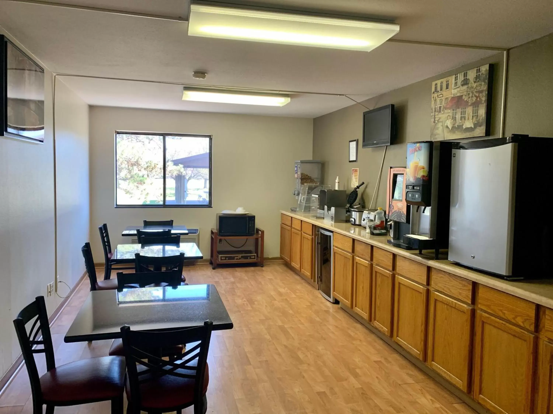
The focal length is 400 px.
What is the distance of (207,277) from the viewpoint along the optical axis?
578 centimetres

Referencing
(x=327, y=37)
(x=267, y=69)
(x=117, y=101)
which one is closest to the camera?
(x=327, y=37)

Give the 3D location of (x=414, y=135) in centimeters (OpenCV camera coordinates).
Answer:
(141, -73, 408)

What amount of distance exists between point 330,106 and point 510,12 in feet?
11.1

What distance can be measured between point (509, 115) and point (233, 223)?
4.23m

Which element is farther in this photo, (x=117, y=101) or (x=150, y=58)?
(x=117, y=101)

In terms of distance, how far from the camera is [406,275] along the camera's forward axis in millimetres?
3170

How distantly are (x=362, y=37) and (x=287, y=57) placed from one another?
0.87 m

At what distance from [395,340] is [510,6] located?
2.53 metres

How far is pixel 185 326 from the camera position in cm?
198

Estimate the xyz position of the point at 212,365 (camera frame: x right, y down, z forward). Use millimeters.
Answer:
(-499, 1249, 3125)

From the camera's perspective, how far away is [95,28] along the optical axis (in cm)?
267

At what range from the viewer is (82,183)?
5547mm

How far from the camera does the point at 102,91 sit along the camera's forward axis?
15.9ft

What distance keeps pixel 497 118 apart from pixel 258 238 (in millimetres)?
4146

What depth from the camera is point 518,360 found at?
2170 millimetres

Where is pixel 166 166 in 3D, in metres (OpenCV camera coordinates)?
(-1.79, -0.67, 6.45)

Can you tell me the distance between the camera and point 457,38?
9.05 ft

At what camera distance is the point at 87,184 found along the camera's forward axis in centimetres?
592

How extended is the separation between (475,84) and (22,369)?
415cm

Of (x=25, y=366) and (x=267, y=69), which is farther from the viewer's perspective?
(x=267, y=69)

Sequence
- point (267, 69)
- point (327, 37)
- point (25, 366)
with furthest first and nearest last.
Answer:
point (267, 69) > point (25, 366) > point (327, 37)

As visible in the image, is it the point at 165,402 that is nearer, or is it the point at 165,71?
the point at 165,402
